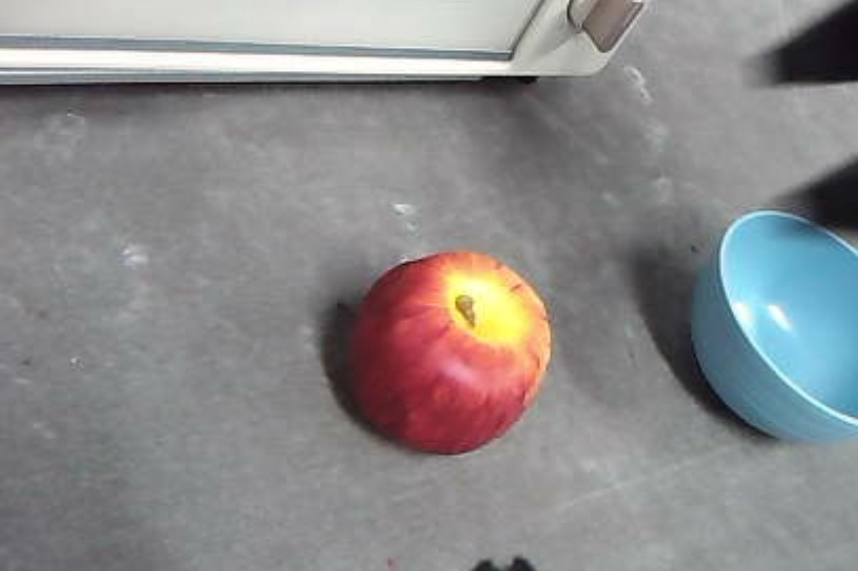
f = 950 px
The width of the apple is 8 cm.
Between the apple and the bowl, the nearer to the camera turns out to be the apple.
